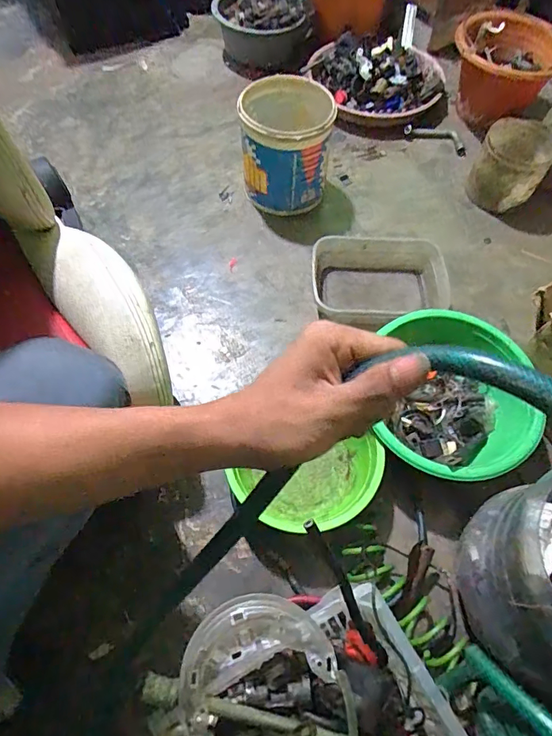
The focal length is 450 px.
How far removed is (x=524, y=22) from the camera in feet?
3.363

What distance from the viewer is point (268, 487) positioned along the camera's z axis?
685 millimetres

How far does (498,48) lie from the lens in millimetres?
1042

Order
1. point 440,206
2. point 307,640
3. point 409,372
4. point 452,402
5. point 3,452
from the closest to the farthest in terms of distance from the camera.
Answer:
point 409,372 < point 3,452 < point 307,640 < point 452,402 < point 440,206

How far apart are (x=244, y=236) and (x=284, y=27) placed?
64.8 cm

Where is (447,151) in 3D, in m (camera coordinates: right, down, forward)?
(0.414, -0.521, 1.080)

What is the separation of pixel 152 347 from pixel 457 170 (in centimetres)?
89.4

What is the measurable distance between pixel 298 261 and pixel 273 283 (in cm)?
6.7

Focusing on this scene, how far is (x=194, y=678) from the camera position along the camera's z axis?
1.398 ft

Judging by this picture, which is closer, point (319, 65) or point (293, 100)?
point (293, 100)

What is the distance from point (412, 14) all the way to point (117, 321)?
101.7 centimetres

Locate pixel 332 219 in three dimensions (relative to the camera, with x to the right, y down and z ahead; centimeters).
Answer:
(11.7, -30.8, 93.9)

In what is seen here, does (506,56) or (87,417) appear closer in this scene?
(87,417)

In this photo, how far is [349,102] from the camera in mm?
1082

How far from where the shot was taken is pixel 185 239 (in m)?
0.943

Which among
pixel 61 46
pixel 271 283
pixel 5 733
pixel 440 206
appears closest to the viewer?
pixel 5 733

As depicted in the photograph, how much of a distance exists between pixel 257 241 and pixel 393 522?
58.7 cm

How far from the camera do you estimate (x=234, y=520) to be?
665mm

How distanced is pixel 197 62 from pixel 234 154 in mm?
333

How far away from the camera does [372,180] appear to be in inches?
39.72

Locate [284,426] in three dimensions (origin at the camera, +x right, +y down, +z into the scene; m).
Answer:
(0.005, 0.032, 0.245)

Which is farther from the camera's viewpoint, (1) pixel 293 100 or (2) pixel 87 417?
(1) pixel 293 100

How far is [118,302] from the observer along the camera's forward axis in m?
0.570
